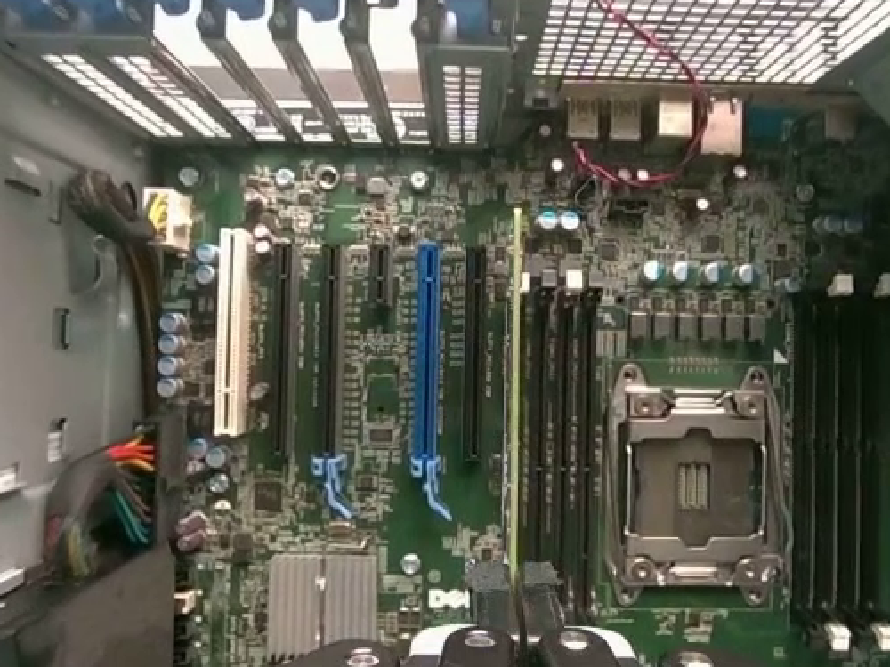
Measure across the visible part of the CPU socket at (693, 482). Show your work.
True size ≈ 8.4 cm
Opposite edges: (693, 388), (693, 586)
Apparent size = 586 - 388 = 198 px
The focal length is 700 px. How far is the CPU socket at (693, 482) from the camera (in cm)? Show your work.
Depth = focal length · true size / apparent size = 700 · 8.4 / 198 = 29.7 cm
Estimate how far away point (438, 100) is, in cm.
24.3
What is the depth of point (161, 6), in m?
0.192
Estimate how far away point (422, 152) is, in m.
0.308
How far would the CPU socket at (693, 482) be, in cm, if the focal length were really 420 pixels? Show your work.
Depth = focal length · true size / apparent size = 420 · 8.4 / 198 = 17.8 cm
